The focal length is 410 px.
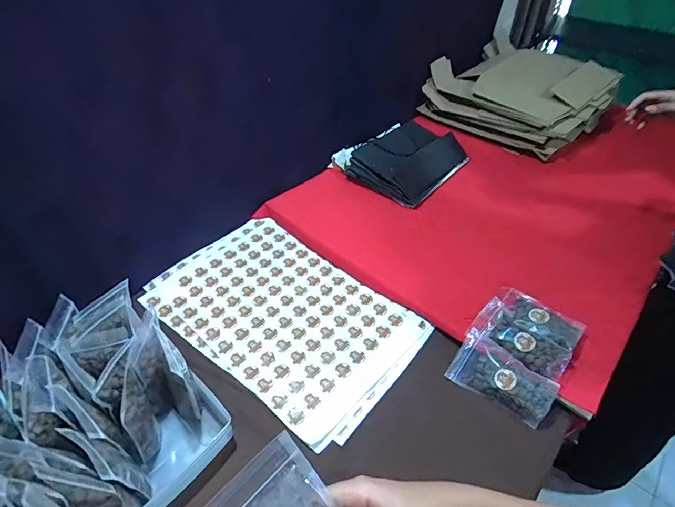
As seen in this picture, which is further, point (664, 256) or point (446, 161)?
point (446, 161)

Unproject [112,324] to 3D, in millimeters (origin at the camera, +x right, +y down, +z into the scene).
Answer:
(-358, 114, 650)

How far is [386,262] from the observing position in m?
1.058

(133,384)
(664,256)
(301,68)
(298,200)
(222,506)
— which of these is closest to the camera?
(222,506)

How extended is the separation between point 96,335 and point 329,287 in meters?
0.435

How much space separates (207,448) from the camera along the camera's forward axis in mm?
634

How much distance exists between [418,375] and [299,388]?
0.698 feet

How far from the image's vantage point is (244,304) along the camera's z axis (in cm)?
83.9

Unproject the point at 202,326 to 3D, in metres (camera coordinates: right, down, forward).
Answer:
(-0.265, 0.143, 0.800)

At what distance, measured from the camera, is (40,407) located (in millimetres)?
539

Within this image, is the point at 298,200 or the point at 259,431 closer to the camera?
the point at 259,431

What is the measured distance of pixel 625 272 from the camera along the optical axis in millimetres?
904

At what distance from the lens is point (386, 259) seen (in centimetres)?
104.3

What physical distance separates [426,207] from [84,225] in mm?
730

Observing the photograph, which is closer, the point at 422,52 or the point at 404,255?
the point at 404,255

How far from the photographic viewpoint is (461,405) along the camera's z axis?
0.707 m

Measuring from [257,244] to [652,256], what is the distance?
34.29 inches

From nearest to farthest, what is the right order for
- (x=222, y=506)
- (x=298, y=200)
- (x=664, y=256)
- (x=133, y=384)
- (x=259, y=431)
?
1. (x=222, y=506)
2. (x=133, y=384)
3. (x=259, y=431)
4. (x=664, y=256)
5. (x=298, y=200)

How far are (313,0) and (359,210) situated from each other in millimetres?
496

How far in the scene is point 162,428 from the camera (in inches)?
25.75

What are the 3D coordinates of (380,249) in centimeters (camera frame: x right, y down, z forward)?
(11.1, -1.0, 104.2)

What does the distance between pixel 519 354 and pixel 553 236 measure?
390mm

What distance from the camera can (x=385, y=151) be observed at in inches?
44.09
